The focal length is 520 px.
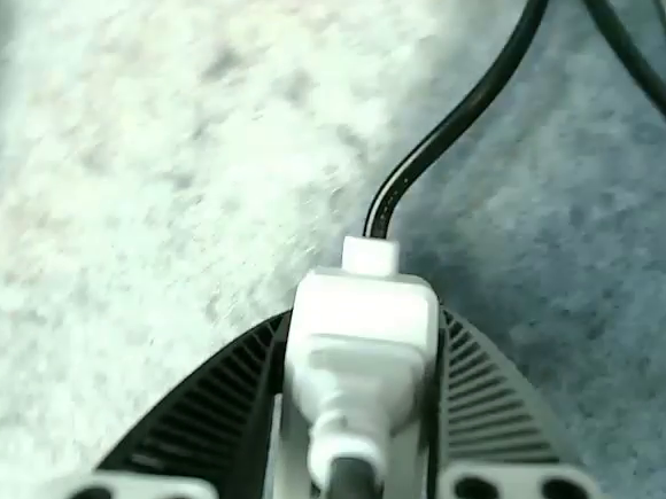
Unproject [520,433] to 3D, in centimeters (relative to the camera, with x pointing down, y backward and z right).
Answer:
(3.0, -8.5, 3.1)

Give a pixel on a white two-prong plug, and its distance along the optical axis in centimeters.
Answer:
(359, 352), 10.2 centimeters

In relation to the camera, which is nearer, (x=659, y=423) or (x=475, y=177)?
(x=475, y=177)

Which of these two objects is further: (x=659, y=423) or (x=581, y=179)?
(x=659, y=423)

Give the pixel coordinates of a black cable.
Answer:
[465, 111]

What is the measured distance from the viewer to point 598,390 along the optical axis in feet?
0.479

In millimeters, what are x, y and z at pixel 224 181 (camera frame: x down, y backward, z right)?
(-16, -127, -26)

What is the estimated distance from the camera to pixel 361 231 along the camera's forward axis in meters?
0.130

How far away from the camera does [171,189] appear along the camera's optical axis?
128mm

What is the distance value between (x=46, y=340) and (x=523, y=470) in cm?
13.4

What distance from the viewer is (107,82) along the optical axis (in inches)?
4.64

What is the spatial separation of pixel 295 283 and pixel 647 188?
0.289 ft

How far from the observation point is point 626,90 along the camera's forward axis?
11.1cm

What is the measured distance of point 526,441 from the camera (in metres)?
0.084

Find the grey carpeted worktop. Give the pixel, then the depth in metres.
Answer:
(144, 151), 0.125 metres

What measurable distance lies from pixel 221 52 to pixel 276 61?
1.2cm

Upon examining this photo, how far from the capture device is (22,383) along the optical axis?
0.160m

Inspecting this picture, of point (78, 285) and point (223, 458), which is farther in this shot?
point (78, 285)

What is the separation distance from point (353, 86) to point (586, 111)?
5.1 centimetres

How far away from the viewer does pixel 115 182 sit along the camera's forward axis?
0.129m
